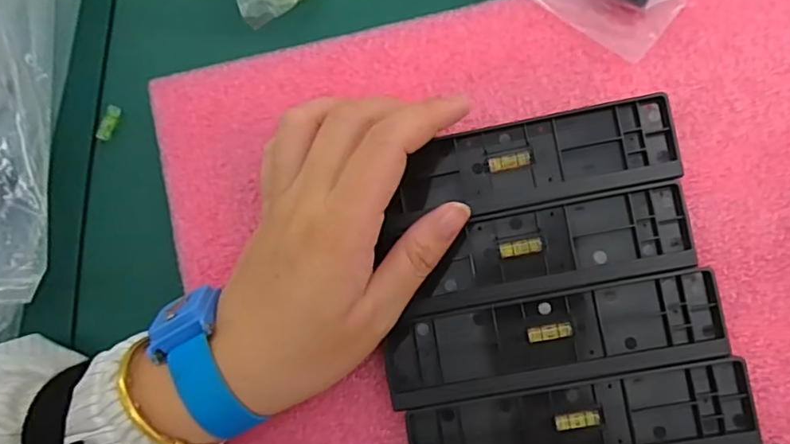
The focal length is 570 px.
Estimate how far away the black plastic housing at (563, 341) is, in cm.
27.3
